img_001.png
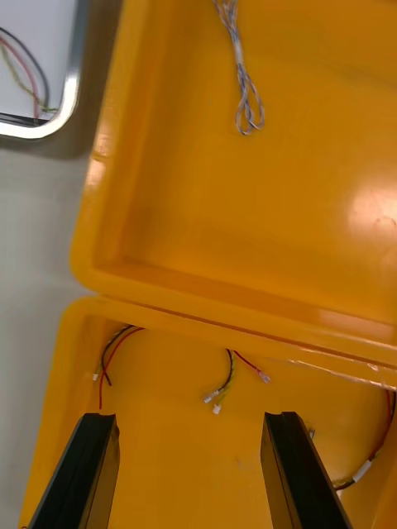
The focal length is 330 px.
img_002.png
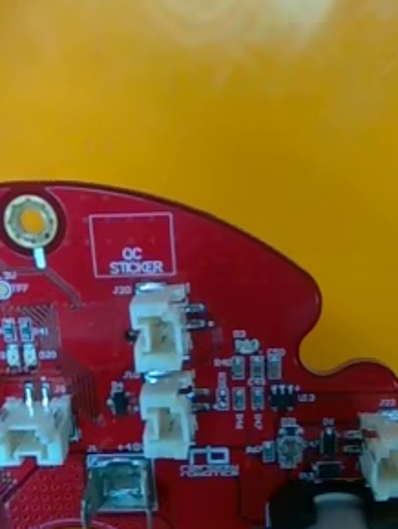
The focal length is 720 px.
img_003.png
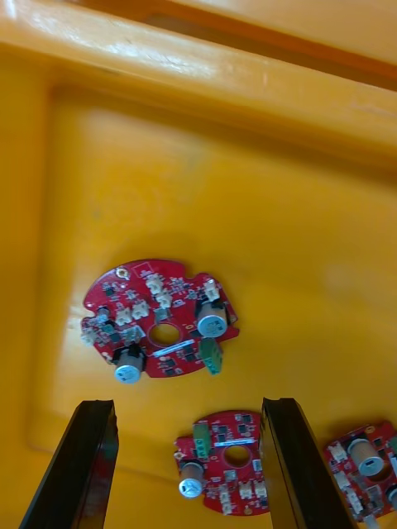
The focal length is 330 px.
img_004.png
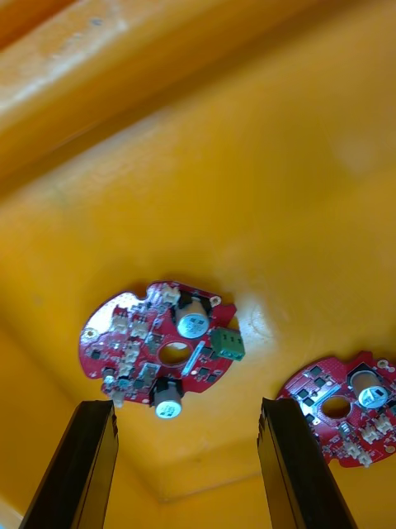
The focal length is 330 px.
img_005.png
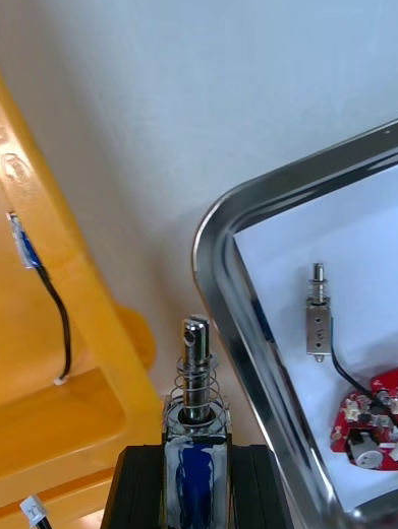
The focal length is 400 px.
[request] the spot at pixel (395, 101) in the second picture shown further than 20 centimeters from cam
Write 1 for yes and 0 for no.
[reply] 0
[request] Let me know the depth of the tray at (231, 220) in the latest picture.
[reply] Along the camera's viewing axis, the tray at (231, 220) in the latest picture is 19.2 centimeters out.
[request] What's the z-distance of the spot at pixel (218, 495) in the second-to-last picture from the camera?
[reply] The distance from the camera to the spot at pixel (218, 495) in the second-to-last picture is 25.0 centimeters.
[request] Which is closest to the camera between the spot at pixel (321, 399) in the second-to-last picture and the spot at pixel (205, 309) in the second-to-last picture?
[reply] In the comparison between the spot at pixel (321, 399) in the second-to-last picture and the spot at pixel (205, 309) in the second-to-last picture, the closer to the camera is the spot at pixel (205, 309) in the second-to-last picture.
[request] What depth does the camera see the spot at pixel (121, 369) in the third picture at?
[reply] The range from the camera to the spot at pixel (121, 369) in the third picture is 19.2 centimeters.
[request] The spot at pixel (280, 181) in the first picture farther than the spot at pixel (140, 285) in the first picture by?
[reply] Subtracting the depth of the spot at pixel (140, 285) in the first picture from that of the spot at pixel (280, 181) in the first picture gives 5.1 centimeters.
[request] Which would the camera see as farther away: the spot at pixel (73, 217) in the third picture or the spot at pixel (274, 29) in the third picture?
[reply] Of the spot at pixel (73, 217) in the third picture and the spot at pixel (274, 29) in the third picture, the one farther from the camera is the spot at pixel (73, 217) in the third picture.
